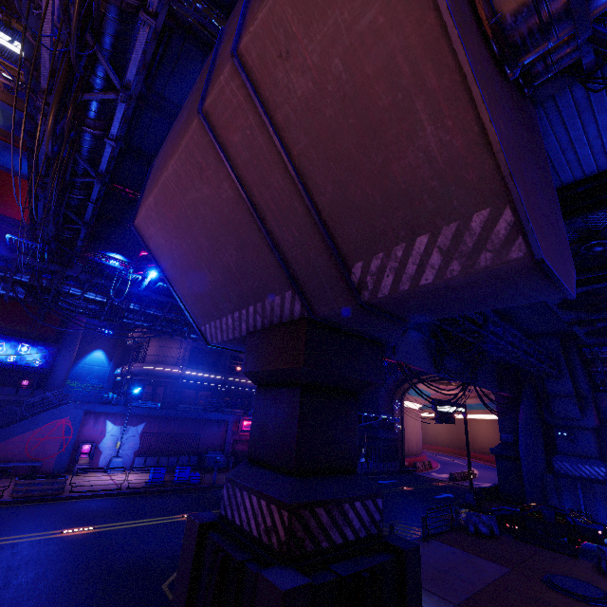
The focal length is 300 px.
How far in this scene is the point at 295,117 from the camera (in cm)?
496

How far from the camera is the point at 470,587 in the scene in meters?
10.9

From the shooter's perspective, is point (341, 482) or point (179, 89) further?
point (179, 89)

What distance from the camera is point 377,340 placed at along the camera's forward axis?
8.32 m

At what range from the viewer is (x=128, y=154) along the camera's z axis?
18.0m

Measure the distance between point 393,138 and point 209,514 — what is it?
362 inches

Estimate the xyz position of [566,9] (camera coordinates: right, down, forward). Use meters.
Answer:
(3.44, -3.84, 3.97)

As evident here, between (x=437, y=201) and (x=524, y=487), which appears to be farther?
(x=524, y=487)

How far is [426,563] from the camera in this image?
12.4 meters

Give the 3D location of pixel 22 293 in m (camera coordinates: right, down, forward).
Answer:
(-17.11, -0.61, 18.47)

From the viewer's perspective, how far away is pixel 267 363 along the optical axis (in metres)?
7.78

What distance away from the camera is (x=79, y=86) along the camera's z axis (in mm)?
7957

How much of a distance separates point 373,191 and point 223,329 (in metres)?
6.90

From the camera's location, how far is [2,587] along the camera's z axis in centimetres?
886

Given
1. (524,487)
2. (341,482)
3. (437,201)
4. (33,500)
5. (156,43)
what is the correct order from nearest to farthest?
(437,201) < (341,482) < (156,43) < (33,500) < (524,487)

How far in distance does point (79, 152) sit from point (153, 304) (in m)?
12.1

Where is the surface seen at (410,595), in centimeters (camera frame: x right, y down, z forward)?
(228, 623, 649)

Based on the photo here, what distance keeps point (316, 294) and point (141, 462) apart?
25.4m

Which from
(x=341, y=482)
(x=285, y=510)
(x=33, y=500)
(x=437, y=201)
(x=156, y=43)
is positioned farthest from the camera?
(x=33, y=500)

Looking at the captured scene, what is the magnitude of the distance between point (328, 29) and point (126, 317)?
22292mm

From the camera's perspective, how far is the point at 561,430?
23078mm

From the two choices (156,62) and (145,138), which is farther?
(145,138)

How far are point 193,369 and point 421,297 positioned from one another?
3283cm
